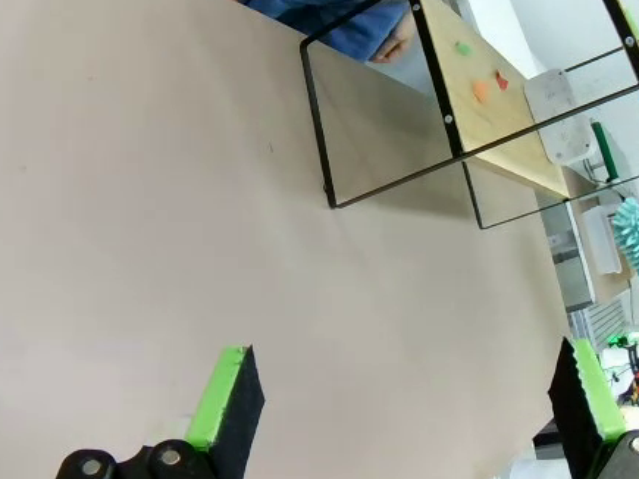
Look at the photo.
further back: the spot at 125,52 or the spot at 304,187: The spot at 304,187
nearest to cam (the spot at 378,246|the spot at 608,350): The spot at 378,246
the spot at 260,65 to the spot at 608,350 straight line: 203.2 cm
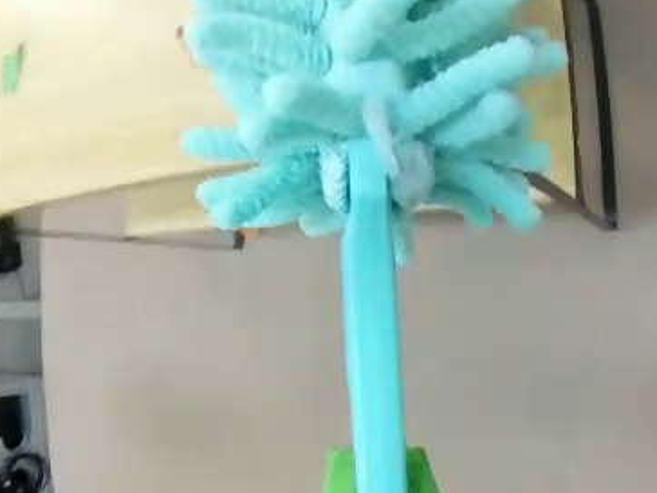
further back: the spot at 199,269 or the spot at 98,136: The spot at 199,269
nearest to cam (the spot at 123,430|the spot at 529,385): The spot at 529,385
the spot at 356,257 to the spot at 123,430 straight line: 77.9 cm
